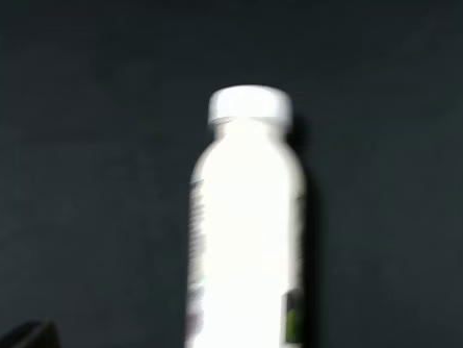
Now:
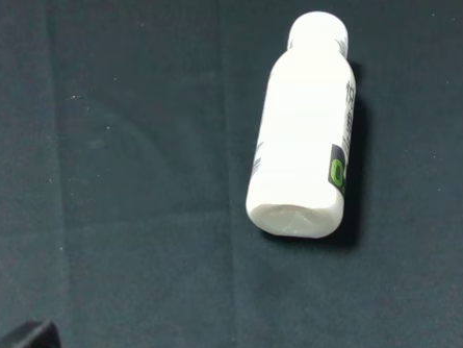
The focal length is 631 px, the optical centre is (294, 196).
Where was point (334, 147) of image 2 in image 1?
[285, 297]
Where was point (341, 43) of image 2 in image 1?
[283, 123]
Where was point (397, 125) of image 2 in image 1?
[348, 207]
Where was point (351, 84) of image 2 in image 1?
[298, 194]
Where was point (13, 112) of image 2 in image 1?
out of view
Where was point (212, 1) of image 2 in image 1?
[106, 20]
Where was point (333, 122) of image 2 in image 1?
[279, 261]
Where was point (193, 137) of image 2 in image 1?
[105, 238]
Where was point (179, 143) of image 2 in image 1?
[89, 248]
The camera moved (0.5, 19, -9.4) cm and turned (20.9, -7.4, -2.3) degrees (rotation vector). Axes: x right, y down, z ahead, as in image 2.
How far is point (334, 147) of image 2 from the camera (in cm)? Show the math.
In image 1: (285, 297)
Lens distortion: small
With the camera's turn undone = (285, 297) rotated by (-20.9, 7.4, 2.3) degrees = (362, 563)
Shift in y = 563 - 147 = 416 px
Pixels from centre = 563 - 196 = 367 px
Depth = (focal length * move down - pixels from centre * move ahead) / shift = (631 * 19 - 367 * (-9.4)) / 416 = (11989 - (-3449.8)) / 416 = 15438.8 / 416 = 37.1 cm
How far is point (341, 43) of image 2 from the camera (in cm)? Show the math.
In image 1: (283, 123)
Lens distortion: small
With the camera's turn undone = (283, 123) rotated by (-20.9, 7.4, 2.3) degrees = (365, 359)
Shift in y = 359 - 43 = 316 px
Pixels from centre = 359 - 196 = 163 px
Depth = (focal length * move down - pixels from centre * move ahead) / shift = (631 * 19 - 163 * (-9.4)) / 316 = (11989 - (-1532.2)) / 316 = 13521.2 / 316 = 42.8 cm
